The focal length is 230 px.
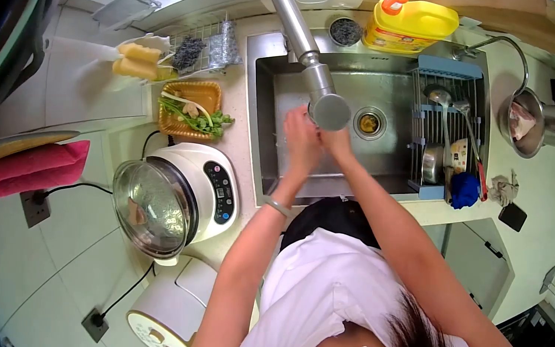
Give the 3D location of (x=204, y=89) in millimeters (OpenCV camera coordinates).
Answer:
(-191, -213, 540)

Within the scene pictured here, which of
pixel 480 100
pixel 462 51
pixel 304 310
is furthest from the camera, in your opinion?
pixel 480 100

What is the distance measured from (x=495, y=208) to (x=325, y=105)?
2.397 ft

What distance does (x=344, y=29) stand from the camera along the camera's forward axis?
16.67 inches

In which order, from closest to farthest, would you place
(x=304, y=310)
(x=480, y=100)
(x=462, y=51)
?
1. (x=304, y=310)
2. (x=462, y=51)
3. (x=480, y=100)

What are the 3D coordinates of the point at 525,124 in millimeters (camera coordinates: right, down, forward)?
(695, -162, 346)

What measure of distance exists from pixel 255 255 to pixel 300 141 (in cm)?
22.5

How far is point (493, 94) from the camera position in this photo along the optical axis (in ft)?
1.326

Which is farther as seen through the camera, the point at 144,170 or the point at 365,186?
the point at 144,170

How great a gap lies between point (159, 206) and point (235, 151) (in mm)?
243

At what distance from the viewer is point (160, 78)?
1.517 ft

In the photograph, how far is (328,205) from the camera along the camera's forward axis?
1.504 ft

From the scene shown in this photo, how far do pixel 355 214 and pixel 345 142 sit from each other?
146mm

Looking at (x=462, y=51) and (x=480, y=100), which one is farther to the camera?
(x=480, y=100)

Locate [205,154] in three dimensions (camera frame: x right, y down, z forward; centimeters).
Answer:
(-17.4, -4.6, 52.8)

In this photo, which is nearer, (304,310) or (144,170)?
(304,310)

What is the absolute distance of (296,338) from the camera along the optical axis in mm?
203

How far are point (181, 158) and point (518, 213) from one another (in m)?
1.066

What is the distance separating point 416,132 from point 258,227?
47.6cm

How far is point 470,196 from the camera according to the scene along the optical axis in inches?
16.58

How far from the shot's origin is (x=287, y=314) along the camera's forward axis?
24.7 centimetres

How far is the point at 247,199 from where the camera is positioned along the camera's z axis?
1.944 ft

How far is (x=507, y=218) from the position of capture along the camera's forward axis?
45.6 centimetres
